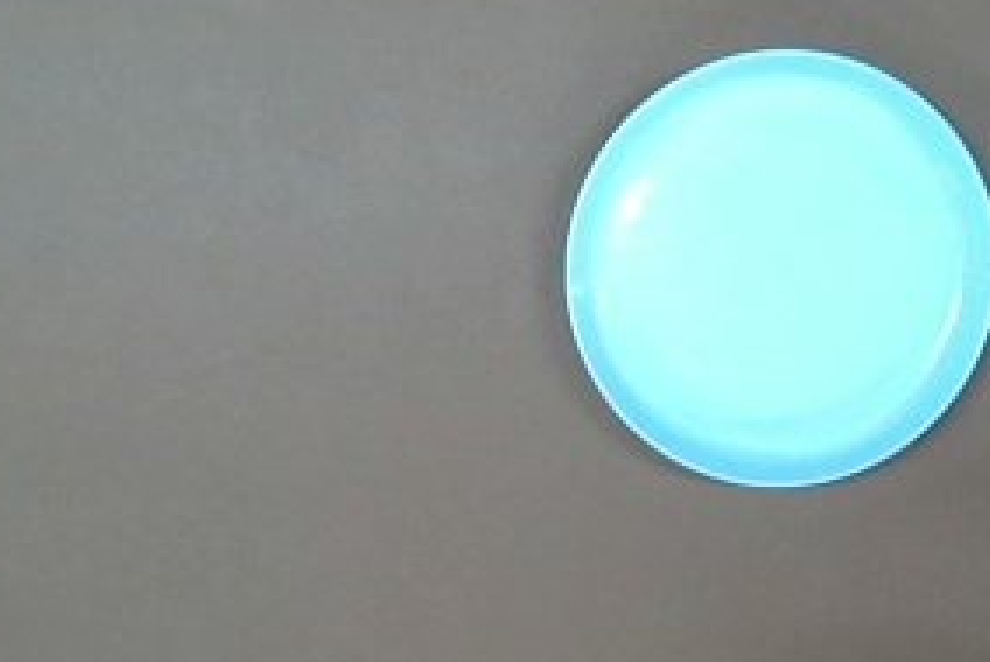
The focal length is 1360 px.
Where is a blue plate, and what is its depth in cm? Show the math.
Position in the image: (785, 225)
Edge pixels: (783, 50), (783, 485)
Apparent size = 485 - 50 = 435 px
Actual size ~ 18.5 cm
Distance from the camera = focal length * actual size / apparent size = 1360 * 18.5 / 435 = 57.8 cm
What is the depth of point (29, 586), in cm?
65.0
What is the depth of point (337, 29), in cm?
59.5
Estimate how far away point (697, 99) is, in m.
0.578
